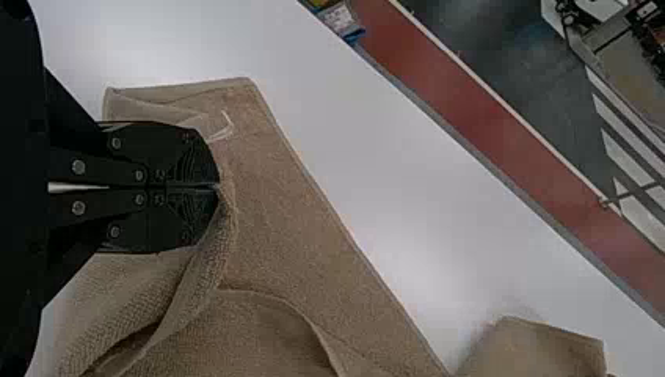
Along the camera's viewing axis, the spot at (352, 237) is 1.1 feet out.
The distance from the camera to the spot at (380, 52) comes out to 7.3 feet.
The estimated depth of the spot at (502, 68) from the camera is 10.7 feet.
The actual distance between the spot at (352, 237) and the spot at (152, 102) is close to 0.7 feet.
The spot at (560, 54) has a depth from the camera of 15.5 feet.
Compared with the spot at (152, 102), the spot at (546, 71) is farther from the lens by 12.0 feet.
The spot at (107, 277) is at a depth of 0.8 feet.
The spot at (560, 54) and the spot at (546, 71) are 3.7 feet apart.
